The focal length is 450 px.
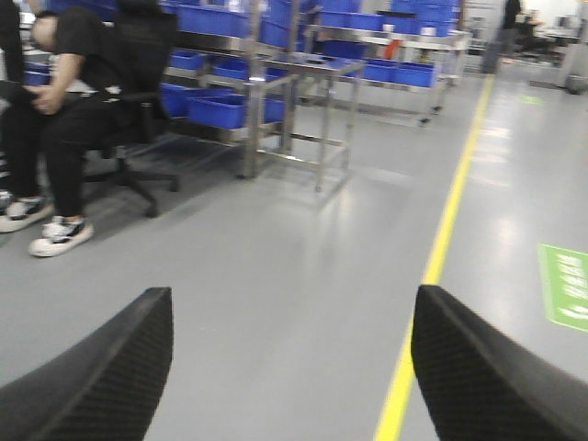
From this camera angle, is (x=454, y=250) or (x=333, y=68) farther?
(x=333, y=68)

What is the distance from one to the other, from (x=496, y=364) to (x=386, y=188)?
3.049 meters

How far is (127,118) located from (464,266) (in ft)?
5.859

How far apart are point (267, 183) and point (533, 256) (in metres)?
1.612

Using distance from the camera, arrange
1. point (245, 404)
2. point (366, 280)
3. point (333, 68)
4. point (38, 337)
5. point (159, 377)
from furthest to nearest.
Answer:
point (333, 68), point (366, 280), point (38, 337), point (245, 404), point (159, 377)

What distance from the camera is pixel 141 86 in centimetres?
235.7

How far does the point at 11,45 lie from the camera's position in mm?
1872

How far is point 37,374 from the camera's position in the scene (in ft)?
0.270

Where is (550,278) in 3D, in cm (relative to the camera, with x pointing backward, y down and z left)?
(-215.6, 34.8, -121.3)

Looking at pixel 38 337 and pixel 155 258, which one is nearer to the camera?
pixel 38 337

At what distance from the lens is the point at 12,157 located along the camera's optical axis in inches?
85.61

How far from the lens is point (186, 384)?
141.2cm

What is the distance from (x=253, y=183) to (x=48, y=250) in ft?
4.353

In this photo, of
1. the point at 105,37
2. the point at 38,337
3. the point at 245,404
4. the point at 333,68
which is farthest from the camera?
the point at 333,68

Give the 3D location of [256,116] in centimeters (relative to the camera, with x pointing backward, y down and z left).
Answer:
(-285.5, -56.2, 23.1)

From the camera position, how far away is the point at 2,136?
2.139m

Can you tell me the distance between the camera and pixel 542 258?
2.330 m

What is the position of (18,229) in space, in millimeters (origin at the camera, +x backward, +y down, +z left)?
(-2234, 117, 1342)

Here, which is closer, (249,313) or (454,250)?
(249,313)

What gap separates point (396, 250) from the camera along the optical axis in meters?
2.297

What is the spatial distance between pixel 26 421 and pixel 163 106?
2484 millimetres

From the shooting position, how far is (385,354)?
1.601 meters

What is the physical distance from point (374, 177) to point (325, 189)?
1.521 feet
